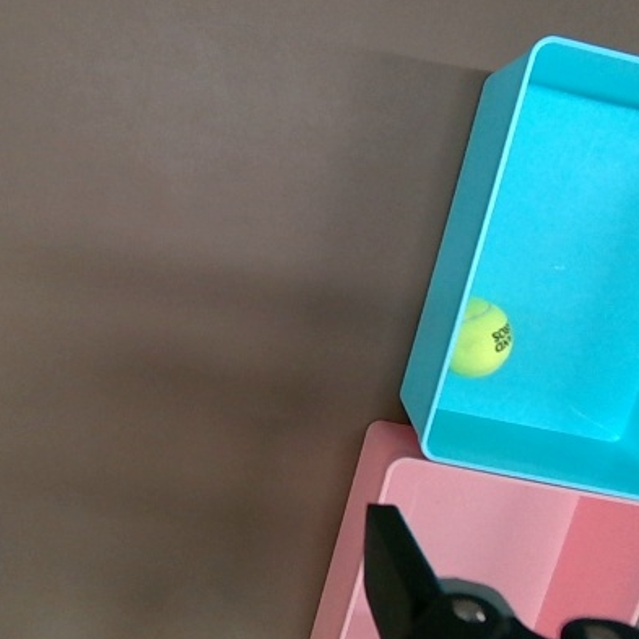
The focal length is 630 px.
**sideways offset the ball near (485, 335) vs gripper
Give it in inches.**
9.1 in right

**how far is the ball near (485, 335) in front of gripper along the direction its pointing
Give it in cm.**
35.8 cm

